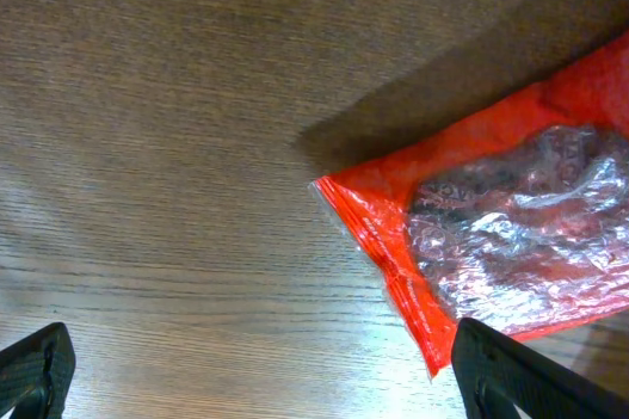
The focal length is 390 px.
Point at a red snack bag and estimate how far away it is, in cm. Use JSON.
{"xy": [494, 216], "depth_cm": 13.8}
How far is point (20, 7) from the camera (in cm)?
13.7
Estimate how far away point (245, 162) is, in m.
0.161
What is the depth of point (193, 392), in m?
0.218
